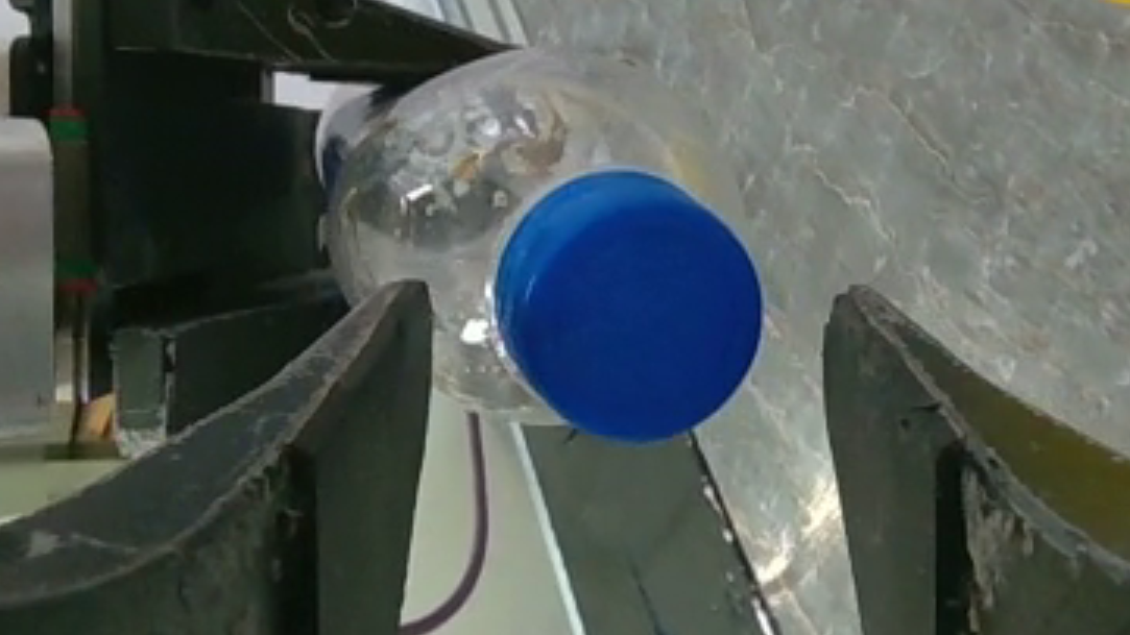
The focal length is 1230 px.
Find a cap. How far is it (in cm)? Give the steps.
Location: (630, 308)
Edge pixels: (530, 208), (725, 402)
Size in pixels = √((725 - 530)² + (402 - 208)²) = 275 px
Physical size ≈ 3.2 cm
Depth = focal length × physical size / size in pixels = 1230 × 3.2 / 275 = 14.3 cm
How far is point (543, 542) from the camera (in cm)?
55.8
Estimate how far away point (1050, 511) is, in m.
0.08
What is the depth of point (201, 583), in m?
0.07
